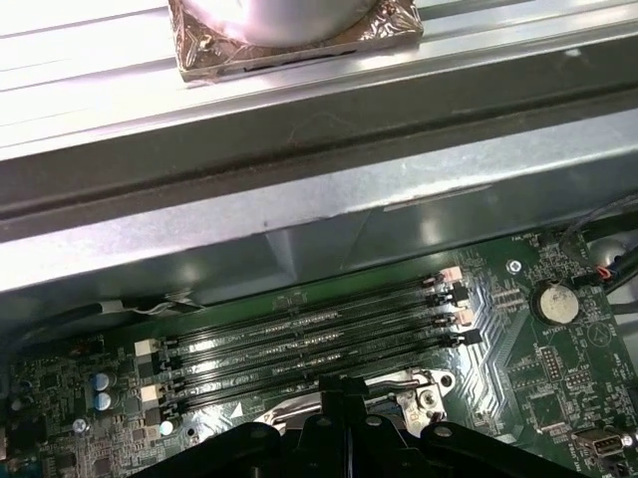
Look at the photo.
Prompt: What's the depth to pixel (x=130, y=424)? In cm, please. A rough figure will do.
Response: About 19 cm

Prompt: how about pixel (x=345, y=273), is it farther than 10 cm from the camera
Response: Yes

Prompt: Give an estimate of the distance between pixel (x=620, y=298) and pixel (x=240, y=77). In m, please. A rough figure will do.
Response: About 0.26 m

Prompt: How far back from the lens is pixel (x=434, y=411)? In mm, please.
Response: About 190 mm

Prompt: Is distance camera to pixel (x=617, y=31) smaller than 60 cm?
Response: Yes

